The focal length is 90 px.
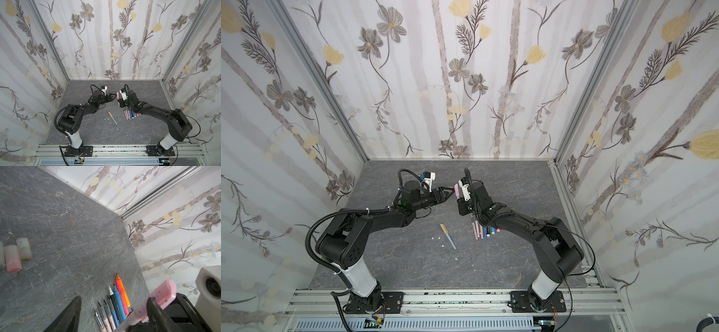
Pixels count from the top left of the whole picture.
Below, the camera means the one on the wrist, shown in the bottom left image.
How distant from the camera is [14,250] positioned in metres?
0.15

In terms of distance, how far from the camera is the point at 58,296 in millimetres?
186

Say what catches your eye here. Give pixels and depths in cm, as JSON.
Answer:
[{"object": "pink pen", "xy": [132, 318], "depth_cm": 11.1}]

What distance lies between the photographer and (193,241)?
1.774 ft

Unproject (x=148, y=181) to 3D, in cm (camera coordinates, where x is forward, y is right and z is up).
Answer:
(53.9, 23.1, 37.3)

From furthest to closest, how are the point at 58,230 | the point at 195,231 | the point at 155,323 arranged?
the point at 195,231, the point at 58,230, the point at 155,323

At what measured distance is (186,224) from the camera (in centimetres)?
55.4

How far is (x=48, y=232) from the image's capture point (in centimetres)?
21.6

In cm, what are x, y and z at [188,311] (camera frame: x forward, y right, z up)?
(12.7, 11.1, -8.3)

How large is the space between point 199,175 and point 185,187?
81 mm

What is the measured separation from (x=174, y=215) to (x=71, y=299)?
2.303 ft

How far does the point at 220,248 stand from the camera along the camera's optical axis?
482 mm

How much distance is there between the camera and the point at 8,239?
0.525 feet

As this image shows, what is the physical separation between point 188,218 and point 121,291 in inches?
22.97

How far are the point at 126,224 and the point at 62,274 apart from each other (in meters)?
0.66

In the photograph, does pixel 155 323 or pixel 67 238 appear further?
pixel 67 238

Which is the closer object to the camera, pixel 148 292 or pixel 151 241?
pixel 148 292

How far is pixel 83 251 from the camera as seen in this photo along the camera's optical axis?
0.28 m
